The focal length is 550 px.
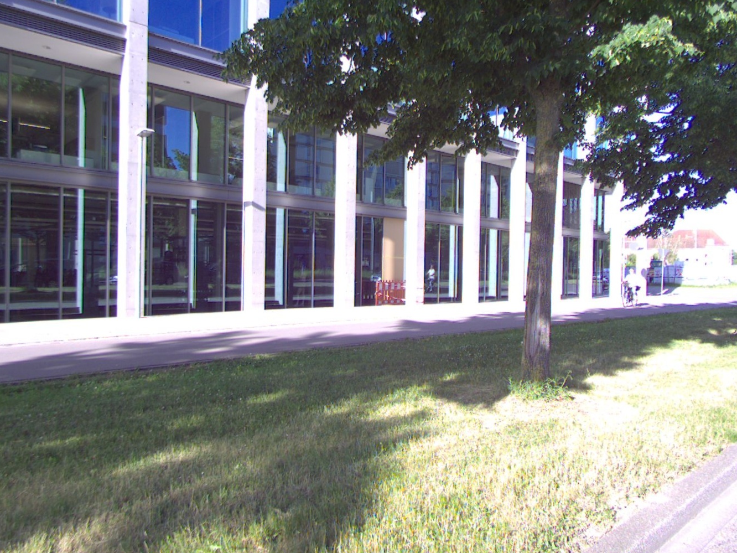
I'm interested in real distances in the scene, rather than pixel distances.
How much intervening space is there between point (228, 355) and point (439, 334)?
213 inches

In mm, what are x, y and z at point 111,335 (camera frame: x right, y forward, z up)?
(-5019, 10396, -1112)

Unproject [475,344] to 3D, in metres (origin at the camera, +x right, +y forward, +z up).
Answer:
(1.96, 10.37, -1.21)

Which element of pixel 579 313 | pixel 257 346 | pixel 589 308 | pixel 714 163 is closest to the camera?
pixel 257 346

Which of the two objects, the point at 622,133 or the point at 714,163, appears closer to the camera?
the point at 714,163

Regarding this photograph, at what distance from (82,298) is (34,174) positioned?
13.3ft

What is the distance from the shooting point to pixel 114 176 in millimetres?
14904

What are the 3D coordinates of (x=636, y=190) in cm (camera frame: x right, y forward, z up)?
(683, 1460, 213)

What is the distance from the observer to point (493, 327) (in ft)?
47.5

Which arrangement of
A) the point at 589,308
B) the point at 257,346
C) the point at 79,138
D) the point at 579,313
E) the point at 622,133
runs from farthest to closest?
the point at 589,308 > the point at 579,313 > the point at 79,138 > the point at 622,133 > the point at 257,346

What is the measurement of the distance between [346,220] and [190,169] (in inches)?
212

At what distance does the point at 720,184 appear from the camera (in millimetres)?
16031

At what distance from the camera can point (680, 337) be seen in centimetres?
1252

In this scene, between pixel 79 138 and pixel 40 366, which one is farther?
pixel 79 138

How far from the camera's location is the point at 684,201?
14577 millimetres

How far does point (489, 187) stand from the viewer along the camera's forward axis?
2812 centimetres

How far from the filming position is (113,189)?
15034 millimetres

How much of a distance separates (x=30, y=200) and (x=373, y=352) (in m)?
21.9

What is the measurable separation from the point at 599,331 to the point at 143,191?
12.7 meters

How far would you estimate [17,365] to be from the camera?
7417mm

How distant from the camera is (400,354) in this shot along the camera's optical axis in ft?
30.2

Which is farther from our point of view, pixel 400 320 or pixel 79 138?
pixel 79 138

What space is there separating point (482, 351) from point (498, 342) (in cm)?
117
